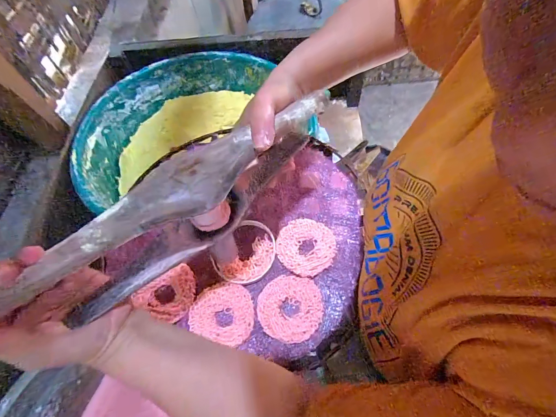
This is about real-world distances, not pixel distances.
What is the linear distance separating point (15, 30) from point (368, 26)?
69.6 centimetres

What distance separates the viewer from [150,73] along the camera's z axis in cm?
63.0

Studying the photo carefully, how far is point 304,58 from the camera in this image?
325 millimetres

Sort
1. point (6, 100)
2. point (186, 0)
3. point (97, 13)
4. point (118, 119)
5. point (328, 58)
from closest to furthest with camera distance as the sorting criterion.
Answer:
point (328, 58), point (6, 100), point (118, 119), point (97, 13), point (186, 0)

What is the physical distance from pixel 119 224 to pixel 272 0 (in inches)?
49.42

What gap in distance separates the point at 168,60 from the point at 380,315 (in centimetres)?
62.8

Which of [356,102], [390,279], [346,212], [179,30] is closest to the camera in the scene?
[390,279]

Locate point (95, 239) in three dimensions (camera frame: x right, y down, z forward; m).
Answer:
(-0.138, 0.024, 0.231)

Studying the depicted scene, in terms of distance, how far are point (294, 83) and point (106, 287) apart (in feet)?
0.901

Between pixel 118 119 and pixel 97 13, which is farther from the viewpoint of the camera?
pixel 97 13

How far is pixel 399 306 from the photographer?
251 millimetres

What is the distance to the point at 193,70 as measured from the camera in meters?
0.653

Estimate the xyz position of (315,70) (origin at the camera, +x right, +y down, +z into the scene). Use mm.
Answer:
(43, -154, 334)

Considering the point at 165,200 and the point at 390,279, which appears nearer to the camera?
the point at 165,200

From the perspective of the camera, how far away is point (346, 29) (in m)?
0.340

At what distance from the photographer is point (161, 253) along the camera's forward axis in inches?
11.59

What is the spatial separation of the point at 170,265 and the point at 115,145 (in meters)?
0.447

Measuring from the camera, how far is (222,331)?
362mm

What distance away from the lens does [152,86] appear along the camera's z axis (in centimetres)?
64.8

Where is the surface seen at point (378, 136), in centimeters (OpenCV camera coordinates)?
(57.3, -40.9, 168.4)

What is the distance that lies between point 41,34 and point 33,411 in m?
0.726

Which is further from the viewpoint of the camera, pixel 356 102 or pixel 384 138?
pixel 384 138

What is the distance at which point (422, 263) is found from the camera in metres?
0.246
